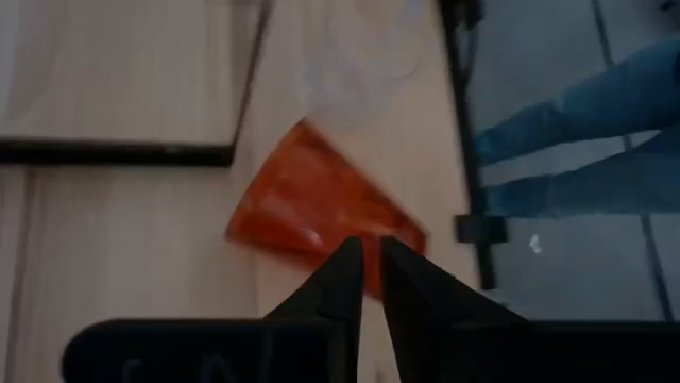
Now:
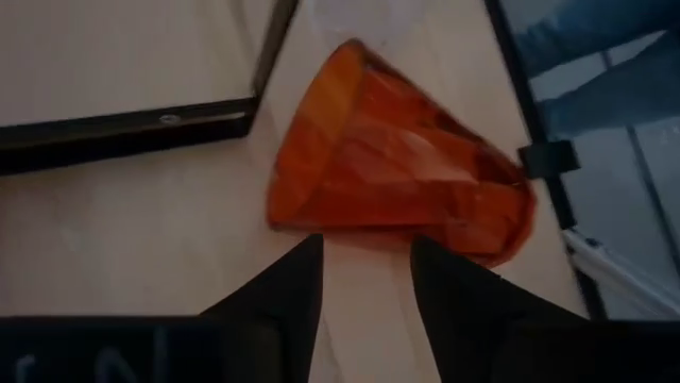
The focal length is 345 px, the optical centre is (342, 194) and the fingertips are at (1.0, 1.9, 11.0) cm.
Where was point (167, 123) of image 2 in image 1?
[168, 152]
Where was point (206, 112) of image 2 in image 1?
[197, 148]
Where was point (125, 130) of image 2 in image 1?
[140, 151]
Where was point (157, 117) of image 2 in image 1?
[163, 147]
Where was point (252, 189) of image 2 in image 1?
[224, 208]
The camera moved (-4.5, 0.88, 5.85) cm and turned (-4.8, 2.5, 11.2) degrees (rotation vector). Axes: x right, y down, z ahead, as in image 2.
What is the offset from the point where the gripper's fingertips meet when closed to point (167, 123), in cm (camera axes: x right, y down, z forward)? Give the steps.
Match in image 1: (168, 152)
Lens distortion: small
With the camera's turn undone = (168, 152) rotated by (4.8, -2.5, -11.2) degrees = (139, 159)
Parallax in y = 159 − 123 = 36 px
Pixels from centre = 159 − 194 = -35 px
Depth = (focal length × move down − pixels from centre × move ahead) ÷ parallax = (345 × 0.88 − (-35) × 5.85) ÷ 36 = (303.6 − (-204.75)) ÷ 36 = 508.35 ÷ 36 = 14.1 cm
Right of the camera = (x − centre x) × depth ÷ focal length = (167 − 342) × 14.1 ÷ 345 = -7.2 cm
Down from the camera = (y − centre y) × depth ÷ focal length = (123 − 194) × 14.1 ÷ 345 = -2.9 cm
Offset = (right, down, depth) − fingertips = (-7.2, -2.9, 14.1) − (1.0, 1.9, 11.0) = (-8.2, -4.8, 3.1) cm
Would the fingertips close on that exact spot? no
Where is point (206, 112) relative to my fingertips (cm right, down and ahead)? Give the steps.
Match in image 1: (197, 148)
Lens distortion: small
With the camera's turn undone = (197, 148) rotated by (4.8, -2.5, -11.2) degrees = (168, 149)
Parallax in x = 168 − 206 = -38 px
Pixels from centre = 168 − 342 = -174 px
Depth = (focal length × move right − pixels from centre × move ahead) ÷ parallax = (345 × (-4.5) − (-174) × 5.85) ÷ (-38) = (-1552.5 − (-1017.9)) ÷ (-38) = -534.6 ÷ (-38) = 14.1 cm
Right of the camera = (x − centre x) × depth ÷ focal length = (206 − 342) × 14.1 ÷ 345 = -5.6 cm
Down from the camera = (y − centre y) × depth ÷ focal length = (112 − 194) × 14.1 ÷ 345 = -3.4 cm
Offset = (right, down, depth) − fingertips = (-5.6, -3.4, 14.1) − (1.0, 1.9, 11.0) = (-6.6, -5.3, 3.1) cm
Would the fingertips close on that exact spot? no
